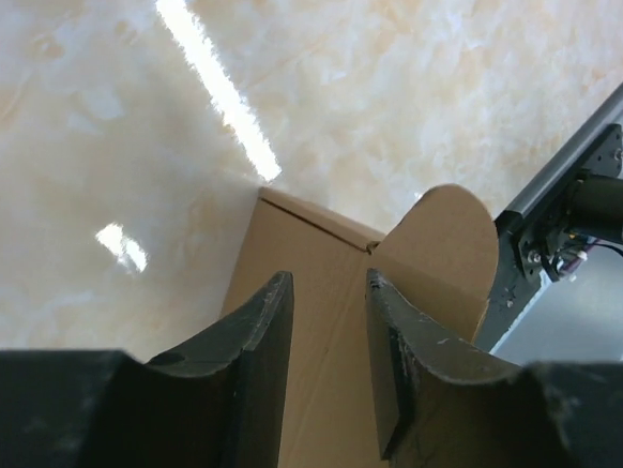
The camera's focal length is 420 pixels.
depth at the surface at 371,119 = 257 mm
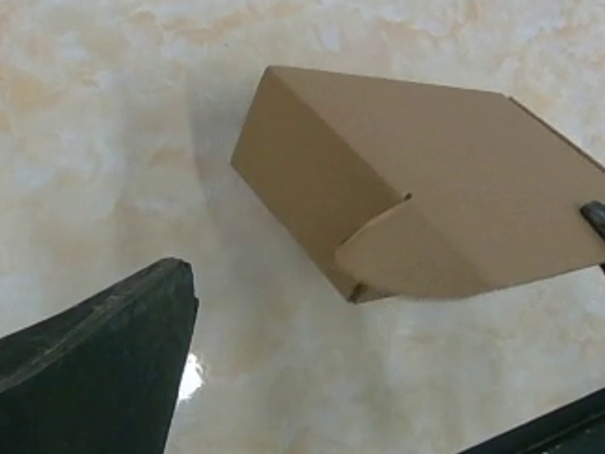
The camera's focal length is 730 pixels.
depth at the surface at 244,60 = 386 mm
